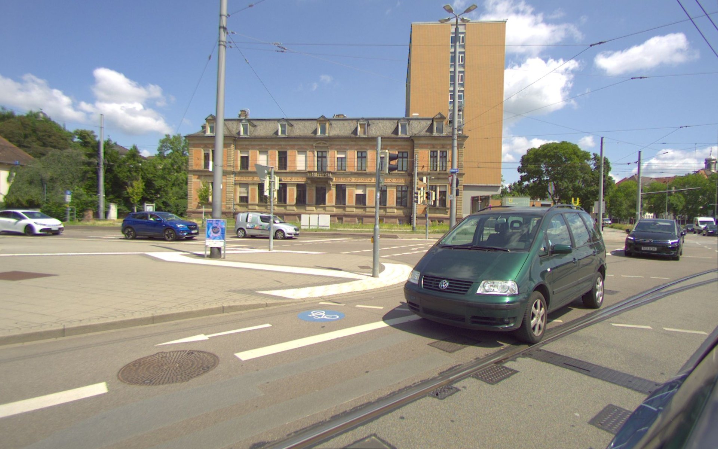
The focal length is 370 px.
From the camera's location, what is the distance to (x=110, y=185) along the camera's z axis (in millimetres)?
48053

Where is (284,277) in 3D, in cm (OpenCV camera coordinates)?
(-165, 131, 877)

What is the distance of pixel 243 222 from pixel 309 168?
25.6m

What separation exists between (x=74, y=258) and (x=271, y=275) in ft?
20.0

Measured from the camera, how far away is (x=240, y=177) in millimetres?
48961

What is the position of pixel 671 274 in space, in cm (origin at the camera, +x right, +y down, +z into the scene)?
(908, 149, 1063)

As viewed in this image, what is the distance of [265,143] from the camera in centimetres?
4847

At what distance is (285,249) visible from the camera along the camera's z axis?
55.8 ft

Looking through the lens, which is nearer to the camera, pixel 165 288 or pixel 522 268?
pixel 522 268

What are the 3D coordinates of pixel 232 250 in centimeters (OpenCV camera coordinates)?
(-495, 119, 1510)

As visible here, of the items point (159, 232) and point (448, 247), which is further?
point (159, 232)

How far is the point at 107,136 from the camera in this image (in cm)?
4783

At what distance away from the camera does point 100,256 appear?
11280 mm

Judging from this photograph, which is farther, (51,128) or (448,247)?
(51,128)

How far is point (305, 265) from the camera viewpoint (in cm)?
1111

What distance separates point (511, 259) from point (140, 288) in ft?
21.2

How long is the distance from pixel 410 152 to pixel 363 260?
35371mm

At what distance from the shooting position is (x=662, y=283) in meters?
9.21

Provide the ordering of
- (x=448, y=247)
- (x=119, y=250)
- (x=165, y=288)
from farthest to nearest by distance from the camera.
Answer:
1. (x=119, y=250)
2. (x=165, y=288)
3. (x=448, y=247)

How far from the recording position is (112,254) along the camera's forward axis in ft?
38.6

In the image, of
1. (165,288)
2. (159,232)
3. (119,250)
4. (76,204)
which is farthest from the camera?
(76,204)

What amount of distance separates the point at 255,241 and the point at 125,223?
766 centimetres

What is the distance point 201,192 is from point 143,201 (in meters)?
22.1
